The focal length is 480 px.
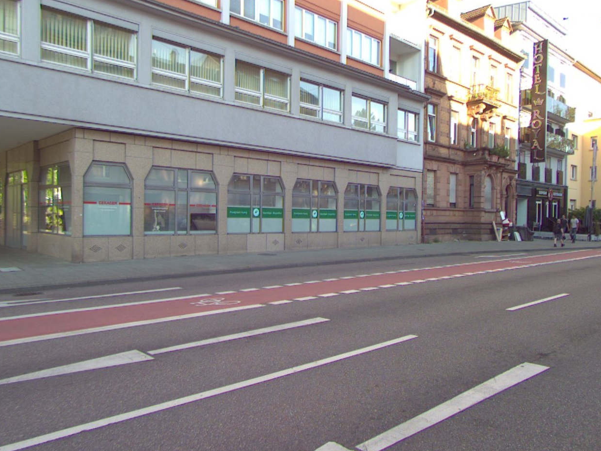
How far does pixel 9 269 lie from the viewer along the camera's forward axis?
12104 millimetres

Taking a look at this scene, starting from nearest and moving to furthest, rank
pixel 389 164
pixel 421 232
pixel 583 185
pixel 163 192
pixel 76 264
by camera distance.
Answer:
pixel 76 264
pixel 163 192
pixel 389 164
pixel 421 232
pixel 583 185

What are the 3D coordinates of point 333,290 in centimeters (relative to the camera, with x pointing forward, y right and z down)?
(1058, 70, 136)

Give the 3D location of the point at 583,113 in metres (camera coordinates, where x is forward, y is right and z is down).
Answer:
(46.79, 26.67, -10.14)

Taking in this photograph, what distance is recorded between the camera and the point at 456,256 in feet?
67.5

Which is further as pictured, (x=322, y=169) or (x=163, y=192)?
(x=322, y=169)

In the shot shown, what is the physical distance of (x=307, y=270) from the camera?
1461 cm

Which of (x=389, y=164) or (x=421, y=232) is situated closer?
(x=389, y=164)

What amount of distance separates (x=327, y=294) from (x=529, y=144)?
3338 centimetres

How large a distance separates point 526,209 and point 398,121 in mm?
18709

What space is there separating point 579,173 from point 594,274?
37289 millimetres

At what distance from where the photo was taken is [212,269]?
45.5 feet

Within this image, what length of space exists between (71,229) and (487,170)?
25.3 metres

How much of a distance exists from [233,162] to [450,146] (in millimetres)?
16554

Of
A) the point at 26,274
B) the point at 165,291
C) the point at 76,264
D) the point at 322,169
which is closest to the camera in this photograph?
the point at 165,291

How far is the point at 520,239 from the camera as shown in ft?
104

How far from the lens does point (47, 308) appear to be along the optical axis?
8.15 metres

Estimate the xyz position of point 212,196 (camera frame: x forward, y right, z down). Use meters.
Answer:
(17.76, -3.29, -1.04)

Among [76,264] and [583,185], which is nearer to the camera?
[76,264]

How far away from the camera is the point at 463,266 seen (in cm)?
1627

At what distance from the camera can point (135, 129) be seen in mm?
15057

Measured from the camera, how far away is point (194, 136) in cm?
1660

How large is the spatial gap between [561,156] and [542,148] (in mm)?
9552
